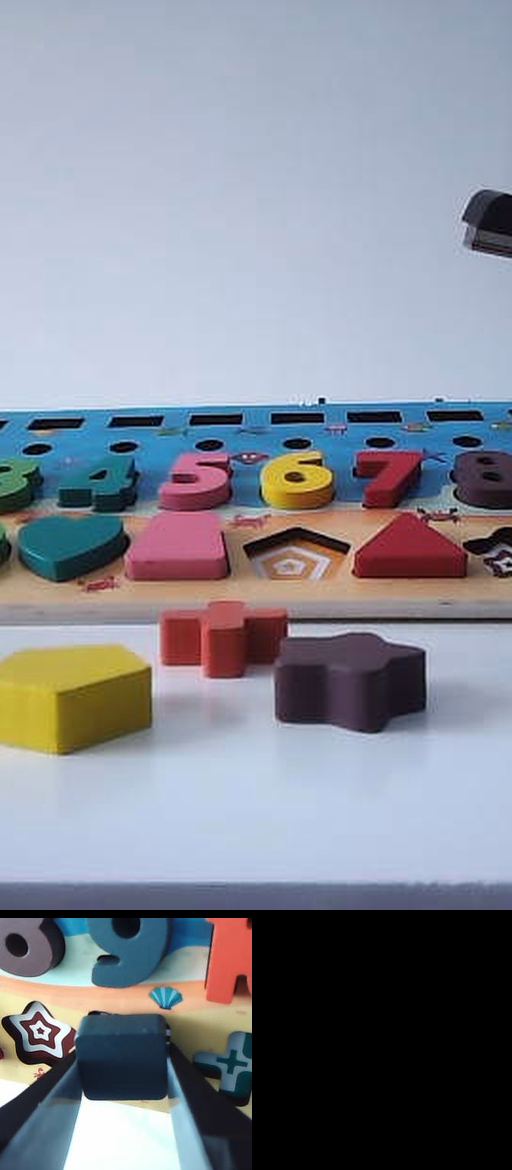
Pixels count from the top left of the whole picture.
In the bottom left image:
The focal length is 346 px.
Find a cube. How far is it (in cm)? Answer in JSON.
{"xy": [123, 1055], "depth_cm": 11.3}
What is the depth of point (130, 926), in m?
0.131
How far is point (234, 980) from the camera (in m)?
0.124
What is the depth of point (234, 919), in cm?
11.5
